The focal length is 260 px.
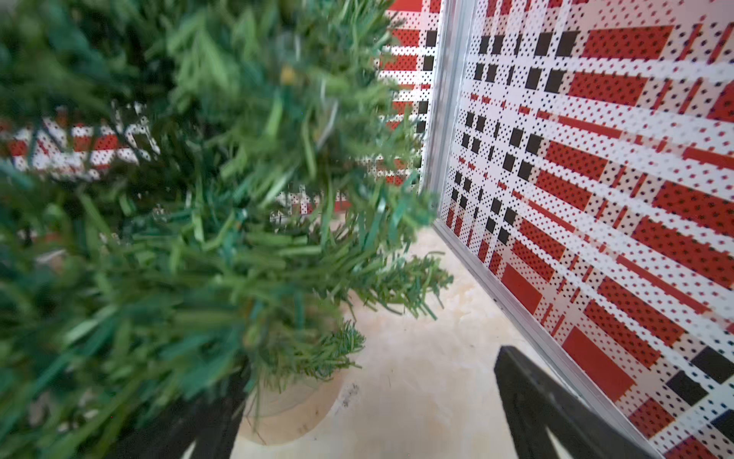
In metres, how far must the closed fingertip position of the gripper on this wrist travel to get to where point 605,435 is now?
0.065

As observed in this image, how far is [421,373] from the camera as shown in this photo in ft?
0.840

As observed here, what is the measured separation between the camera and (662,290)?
22.9 cm

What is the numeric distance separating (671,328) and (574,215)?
0.402 ft

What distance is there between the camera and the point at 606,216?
26.5 centimetres

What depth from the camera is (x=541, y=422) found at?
7.7cm

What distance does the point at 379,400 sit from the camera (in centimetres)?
23.6

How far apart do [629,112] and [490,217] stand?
0.213 m

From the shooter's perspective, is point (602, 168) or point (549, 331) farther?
point (549, 331)

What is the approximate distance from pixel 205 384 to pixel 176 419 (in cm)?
1.4

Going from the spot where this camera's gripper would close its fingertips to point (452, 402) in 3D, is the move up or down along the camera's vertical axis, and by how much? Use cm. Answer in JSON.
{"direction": "down", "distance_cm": 10.0}

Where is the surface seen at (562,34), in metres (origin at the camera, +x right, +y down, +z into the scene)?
(0.212, -0.195, 0.281)

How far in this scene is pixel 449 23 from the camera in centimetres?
41.7

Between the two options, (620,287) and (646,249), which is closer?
(646,249)

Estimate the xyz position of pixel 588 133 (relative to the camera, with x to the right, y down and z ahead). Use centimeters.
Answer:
(23.0, -9.1, 27.0)

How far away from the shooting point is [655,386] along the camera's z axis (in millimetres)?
244

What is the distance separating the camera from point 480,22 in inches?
15.45

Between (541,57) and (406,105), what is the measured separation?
0.734 ft

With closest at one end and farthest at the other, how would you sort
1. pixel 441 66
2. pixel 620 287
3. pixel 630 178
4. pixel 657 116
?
pixel 657 116 → pixel 630 178 → pixel 620 287 → pixel 441 66

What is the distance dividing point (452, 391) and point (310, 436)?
0.132 m

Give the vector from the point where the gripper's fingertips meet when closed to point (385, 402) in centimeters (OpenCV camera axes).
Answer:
(1.4, 9.9, 13.8)

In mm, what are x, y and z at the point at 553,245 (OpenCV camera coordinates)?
(233, 23, 325)

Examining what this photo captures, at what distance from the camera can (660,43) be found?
0.210 metres

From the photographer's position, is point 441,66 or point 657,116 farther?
point 441,66

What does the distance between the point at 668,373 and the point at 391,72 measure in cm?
49.2

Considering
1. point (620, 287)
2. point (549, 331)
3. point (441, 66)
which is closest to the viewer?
point (620, 287)

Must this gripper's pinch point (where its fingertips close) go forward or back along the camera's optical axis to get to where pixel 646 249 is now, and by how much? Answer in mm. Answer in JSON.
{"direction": "forward", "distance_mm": 141}
